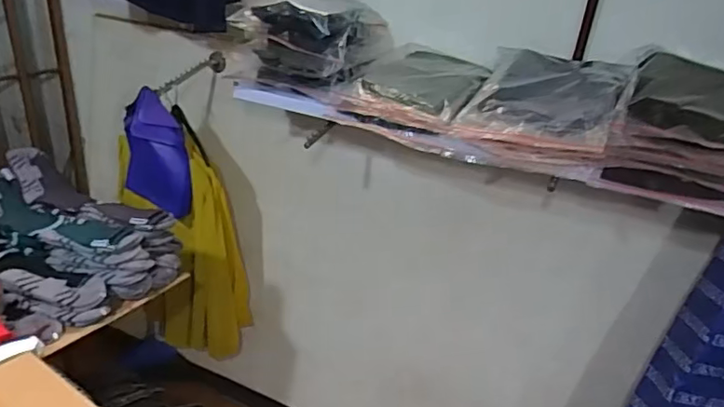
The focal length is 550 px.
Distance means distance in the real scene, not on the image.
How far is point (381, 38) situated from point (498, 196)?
533 mm

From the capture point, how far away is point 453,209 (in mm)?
1587

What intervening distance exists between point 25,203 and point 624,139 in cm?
131.9

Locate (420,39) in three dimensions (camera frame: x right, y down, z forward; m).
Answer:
(0.158, -0.441, 1.497)

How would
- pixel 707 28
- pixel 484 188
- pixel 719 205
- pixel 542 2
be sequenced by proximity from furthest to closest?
1. pixel 484 188
2. pixel 542 2
3. pixel 707 28
4. pixel 719 205

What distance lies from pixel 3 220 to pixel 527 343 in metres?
1.367

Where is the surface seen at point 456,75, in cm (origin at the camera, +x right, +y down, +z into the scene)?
(22.1, -30.0, 130.3)

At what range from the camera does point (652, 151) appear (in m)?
1.068

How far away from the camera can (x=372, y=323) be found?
177.5 centimetres

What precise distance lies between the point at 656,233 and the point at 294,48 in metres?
0.960

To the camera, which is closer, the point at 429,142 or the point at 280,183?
the point at 429,142

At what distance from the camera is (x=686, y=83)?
1073 millimetres

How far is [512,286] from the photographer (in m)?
1.572

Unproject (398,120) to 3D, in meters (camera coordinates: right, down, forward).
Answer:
(0.080, -0.182, 1.215)

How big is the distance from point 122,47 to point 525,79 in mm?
1411

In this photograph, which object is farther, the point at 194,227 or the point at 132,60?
the point at 132,60

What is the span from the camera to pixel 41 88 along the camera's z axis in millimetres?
2074

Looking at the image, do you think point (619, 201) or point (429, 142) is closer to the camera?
point (429, 142)

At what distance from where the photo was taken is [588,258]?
1424mm

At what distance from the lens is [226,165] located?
5.995 ft

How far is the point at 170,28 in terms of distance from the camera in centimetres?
182.5

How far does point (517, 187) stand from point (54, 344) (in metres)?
1.105

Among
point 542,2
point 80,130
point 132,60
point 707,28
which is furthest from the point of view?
point 80,130
